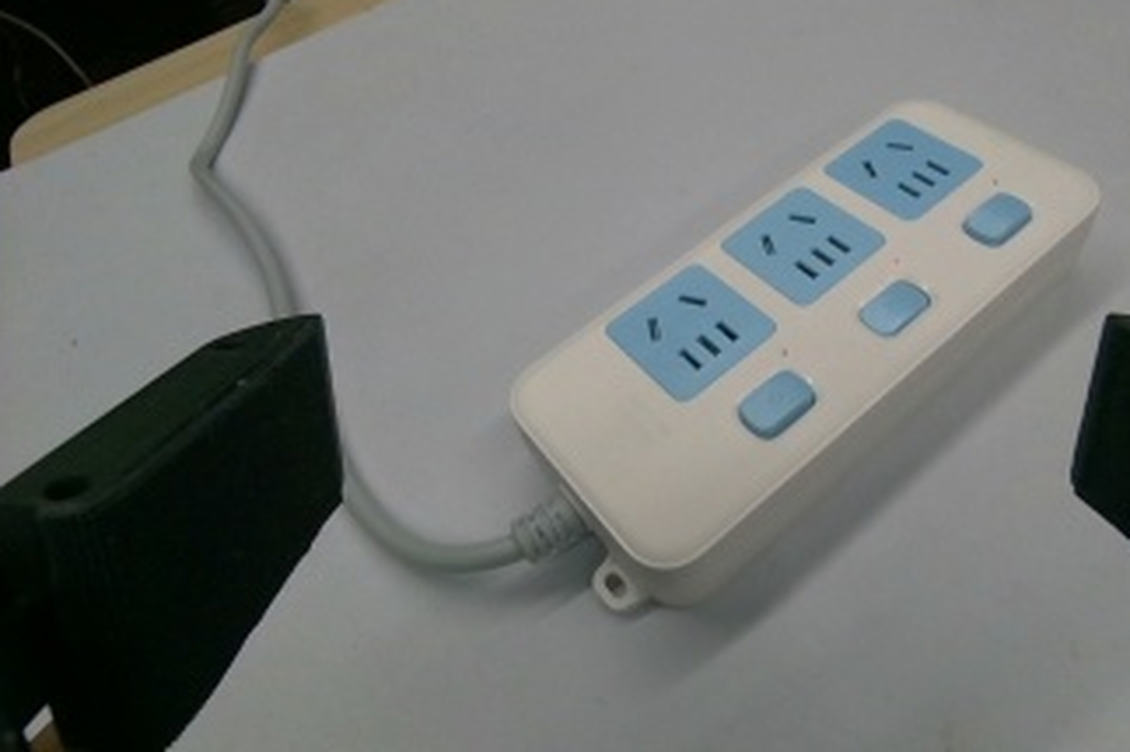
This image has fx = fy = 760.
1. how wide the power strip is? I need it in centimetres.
The width across the power strip works out to 7.3 cm.
